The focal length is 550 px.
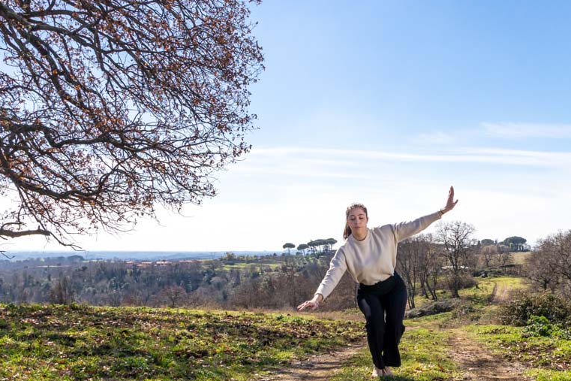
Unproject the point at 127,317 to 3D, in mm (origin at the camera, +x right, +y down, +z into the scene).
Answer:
(-4566, 3858, 17263)

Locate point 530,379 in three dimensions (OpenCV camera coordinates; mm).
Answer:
(4774, 3716, 9758)

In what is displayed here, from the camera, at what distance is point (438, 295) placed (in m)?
71.3

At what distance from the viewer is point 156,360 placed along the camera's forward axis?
453 inches

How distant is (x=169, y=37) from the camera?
44.1ft

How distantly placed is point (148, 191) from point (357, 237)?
6.46m

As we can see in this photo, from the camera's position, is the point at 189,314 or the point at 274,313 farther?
the point at 274,313

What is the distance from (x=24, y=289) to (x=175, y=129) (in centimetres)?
2782

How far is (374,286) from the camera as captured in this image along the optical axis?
8649 mm

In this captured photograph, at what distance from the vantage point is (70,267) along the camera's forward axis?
6516cm

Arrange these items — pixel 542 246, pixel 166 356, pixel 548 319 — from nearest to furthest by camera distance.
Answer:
pixel 166 356 → pixel 548 319 → pixel 542 246

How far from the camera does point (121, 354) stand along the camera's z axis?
463 inches

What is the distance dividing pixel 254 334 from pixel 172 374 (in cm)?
597

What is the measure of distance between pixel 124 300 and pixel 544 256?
4023 cm

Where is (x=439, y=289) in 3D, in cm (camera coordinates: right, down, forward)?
(2201, 1422, 7461)

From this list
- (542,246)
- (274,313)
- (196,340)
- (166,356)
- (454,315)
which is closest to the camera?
(166,356)

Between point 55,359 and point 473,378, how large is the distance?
7.89m

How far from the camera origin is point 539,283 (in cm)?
5140

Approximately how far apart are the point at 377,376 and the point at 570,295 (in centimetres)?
4650

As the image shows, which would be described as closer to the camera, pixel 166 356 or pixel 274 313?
pixel 166 356

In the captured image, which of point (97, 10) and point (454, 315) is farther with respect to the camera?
point (454, 315)

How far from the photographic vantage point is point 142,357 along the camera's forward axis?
1163cm

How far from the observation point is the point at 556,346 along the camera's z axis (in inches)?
497
